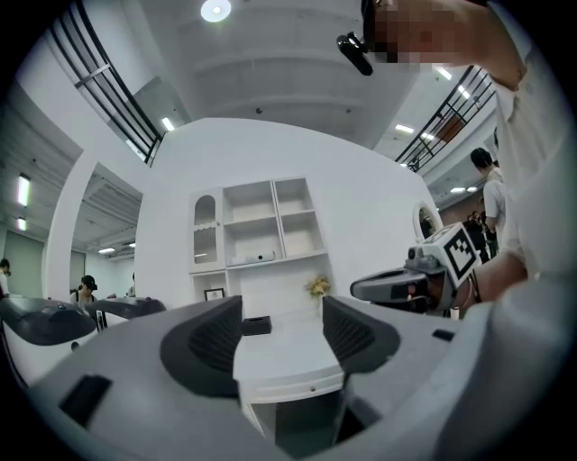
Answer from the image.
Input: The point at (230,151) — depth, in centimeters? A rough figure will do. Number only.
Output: 144
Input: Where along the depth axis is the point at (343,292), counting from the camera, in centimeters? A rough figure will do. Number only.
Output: 104
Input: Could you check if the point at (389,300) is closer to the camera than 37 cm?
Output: Yep.
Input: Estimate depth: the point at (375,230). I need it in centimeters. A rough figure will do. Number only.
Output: 122
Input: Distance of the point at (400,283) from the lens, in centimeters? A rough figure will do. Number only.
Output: 14
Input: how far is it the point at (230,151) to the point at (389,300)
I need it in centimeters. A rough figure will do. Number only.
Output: 187
